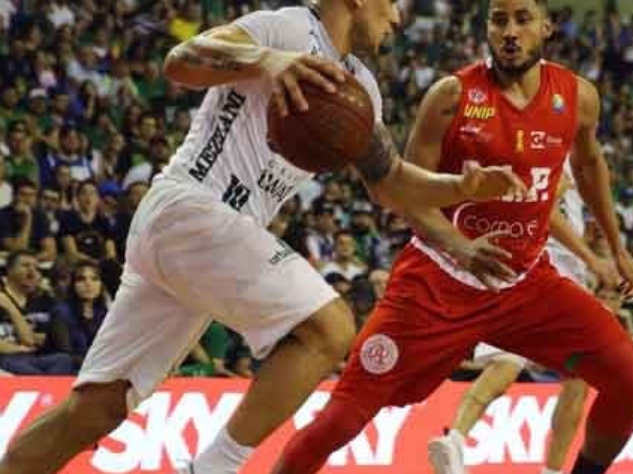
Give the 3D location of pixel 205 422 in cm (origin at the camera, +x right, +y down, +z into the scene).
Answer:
(-73, 122, 1961)

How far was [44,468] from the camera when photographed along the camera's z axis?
8588mm

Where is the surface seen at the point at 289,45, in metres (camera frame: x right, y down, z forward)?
(-0.08, -0.58, 9.05)

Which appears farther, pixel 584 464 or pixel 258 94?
pixel 584 464

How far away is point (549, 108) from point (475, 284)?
790 millimetres

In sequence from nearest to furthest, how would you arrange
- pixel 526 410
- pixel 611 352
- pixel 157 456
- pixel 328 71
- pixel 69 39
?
1. pixel 328 71
2. pixel 611 352
3. pixel 157 456
4. pixel 526 410
5. pixel 69 39

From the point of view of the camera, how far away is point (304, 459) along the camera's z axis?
33.0 feet

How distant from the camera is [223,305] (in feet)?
28.5

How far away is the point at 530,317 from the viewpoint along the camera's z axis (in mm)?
10883

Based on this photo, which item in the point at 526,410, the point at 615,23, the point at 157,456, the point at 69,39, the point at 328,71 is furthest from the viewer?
the point at 615,23

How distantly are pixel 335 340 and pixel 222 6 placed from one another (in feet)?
76.6

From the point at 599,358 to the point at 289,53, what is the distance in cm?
288

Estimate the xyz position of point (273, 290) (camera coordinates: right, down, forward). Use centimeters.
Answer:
(-13, 16, 865)

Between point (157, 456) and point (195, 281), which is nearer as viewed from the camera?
point (195, 281)

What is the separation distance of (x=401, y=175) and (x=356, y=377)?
1454 mm

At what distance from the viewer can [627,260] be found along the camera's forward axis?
11.6 m

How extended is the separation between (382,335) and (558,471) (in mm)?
4665

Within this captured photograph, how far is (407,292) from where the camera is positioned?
10.9 metres

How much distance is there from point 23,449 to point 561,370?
3049 mm

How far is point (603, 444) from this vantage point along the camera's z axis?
36.7 feet

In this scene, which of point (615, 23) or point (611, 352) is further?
point (615, 23)

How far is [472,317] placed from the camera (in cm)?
1080

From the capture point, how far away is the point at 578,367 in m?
10.9
